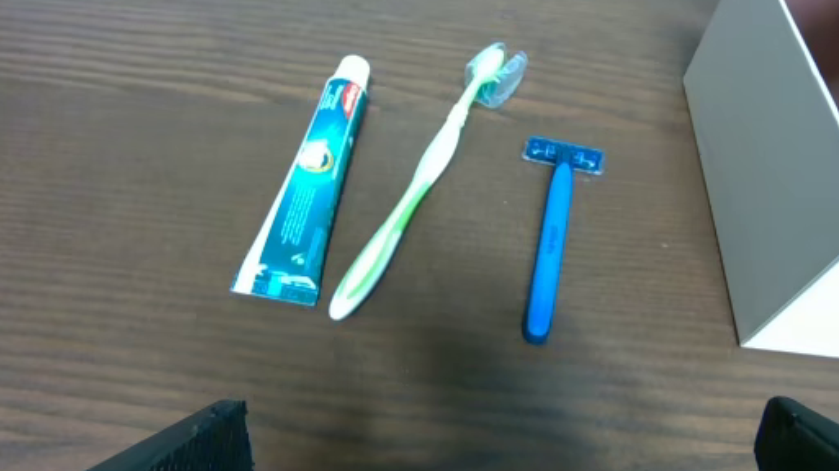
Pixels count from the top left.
Prompt: When a scanner sweeps this picture from top to bottom, does it reach the blue razor at (573, 157) earlier than the toothpaste at (282, 270)?
Response: yes

Prompt: The arm must reach the blue razor at (573, 157), starting from the toothpaste at (282, 270); which direction across the image is that, left or right?
Response: right

Prompt: If a cloth were dragged sideways across the view toward the right, which would be the final one it met, the blue razor at (573, 157) or the toothpaste at (282, 270)?
Response: the blue razor

Prompt: Viewing this photo on a small screen that starts at the top and scrolls down, which of the blue razor at (573, 157) or the toothpaste at (282, 270) comes into view first?
Response: the blue razor

